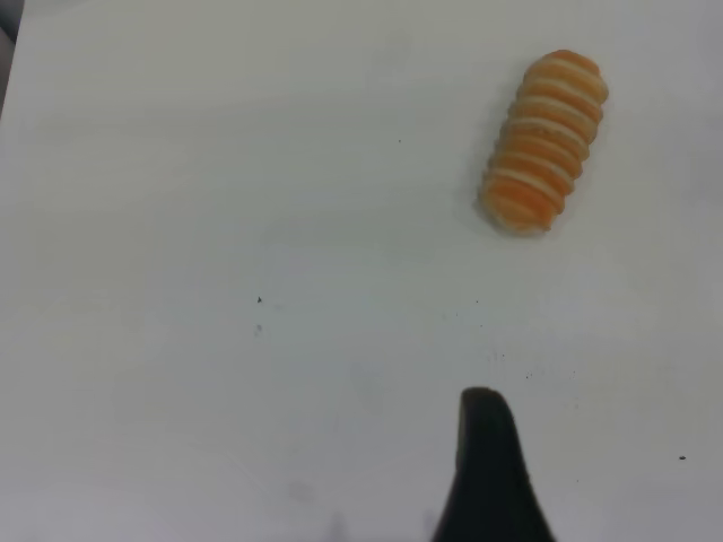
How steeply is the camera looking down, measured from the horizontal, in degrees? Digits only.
69

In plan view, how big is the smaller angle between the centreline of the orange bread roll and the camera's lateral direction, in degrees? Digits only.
66

